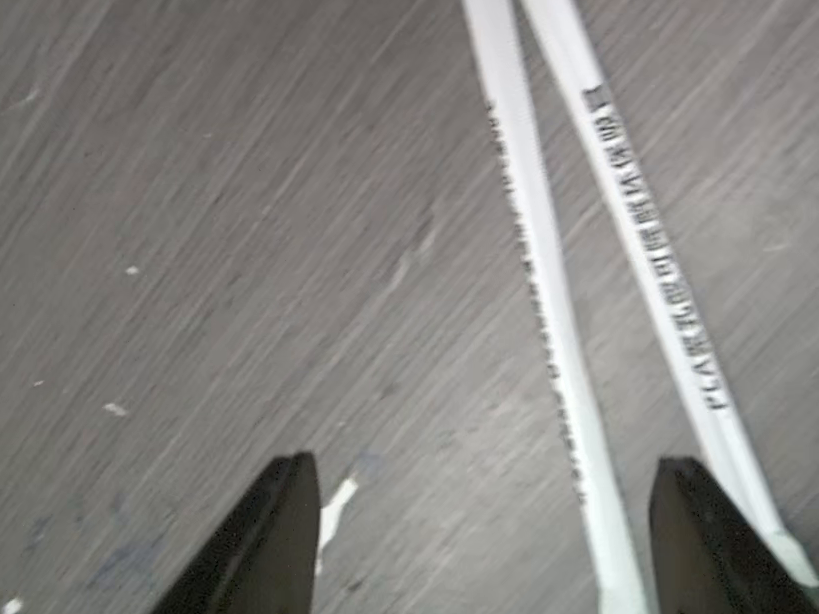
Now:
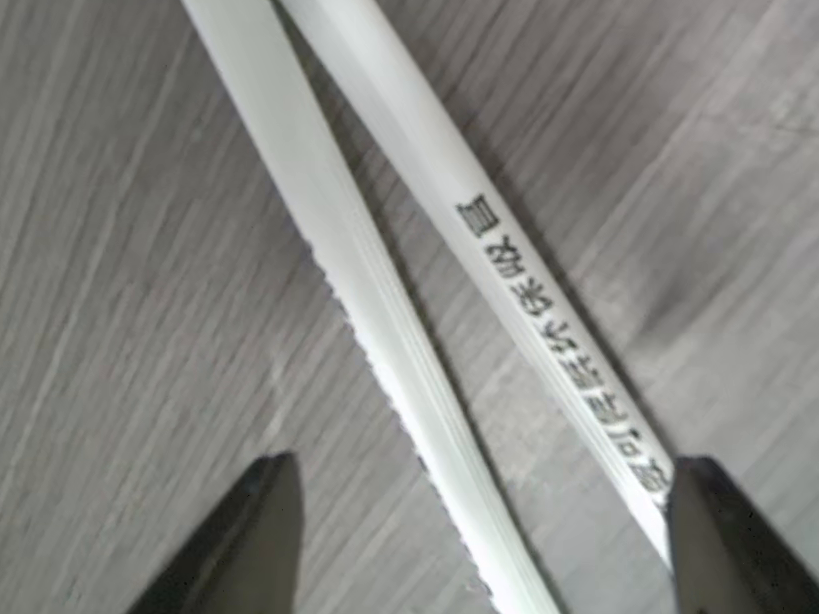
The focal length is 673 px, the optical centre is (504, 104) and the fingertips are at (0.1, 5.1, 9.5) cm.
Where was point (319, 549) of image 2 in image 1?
[434, 345]
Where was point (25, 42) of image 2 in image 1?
out of view
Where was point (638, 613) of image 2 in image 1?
[651, 418]
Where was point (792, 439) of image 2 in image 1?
[764, 285]
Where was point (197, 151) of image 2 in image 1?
[427, 42]
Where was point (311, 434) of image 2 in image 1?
[452, 250]
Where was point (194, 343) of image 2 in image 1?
[390, 172]
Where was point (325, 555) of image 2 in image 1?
[439, 349]
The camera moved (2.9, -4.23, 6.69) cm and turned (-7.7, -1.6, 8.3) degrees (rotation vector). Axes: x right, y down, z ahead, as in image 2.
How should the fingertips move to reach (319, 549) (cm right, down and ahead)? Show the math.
Same point in image 1: (434, 345)
Lens distortion: small
With the camera's turn undone = (434, 345) rotated by (7.7, 1.6, -8.3) degrees = (483, 253)
Shift in y = 253 - 549 = -296 px
Pixels from centre = 253 - 104 = 149 px
Depth = (focal length * move down - pixels from centre * move ahead) / shift = (673 * (-4.23) - 149 * 6.69) / (-296) = (-2846.79 - 996.81) / (-296) = -3843.6 / (-296) = 13.0 cm
Right of the camera ~ -3.6 cm
Down from the camera ~ 8.0 cm
Offset = (right, down, depth) - fingertips = (-3.6, 8.0, 13.0) - (0.1, 5.1, 9.5) = (-3.7, 2.9, 3.5) cm
Is that point where the fingertips would close? no
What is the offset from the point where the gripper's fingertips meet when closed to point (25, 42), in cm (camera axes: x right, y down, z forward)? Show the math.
Same point in image 1: out of view, so can't triangulate
Depth ~ 10.2 cm
Right of the camera = (x - centre x) * depth / focal length = (25 - 504) * 10.2 / 673 = -7.3 cm
Down from the camera = (y - centre y) * depth / focal length = (42 - 104) * 10.2 / 673 = -0.9 cm
Offset = (right, down, depth) - fingertips = (-7.3, -0.9, 10.2) - (0.1, 5.1, 9.5) = (-7.4, -6.0, 0.7) cm
Is that point where the fingertips would close? no
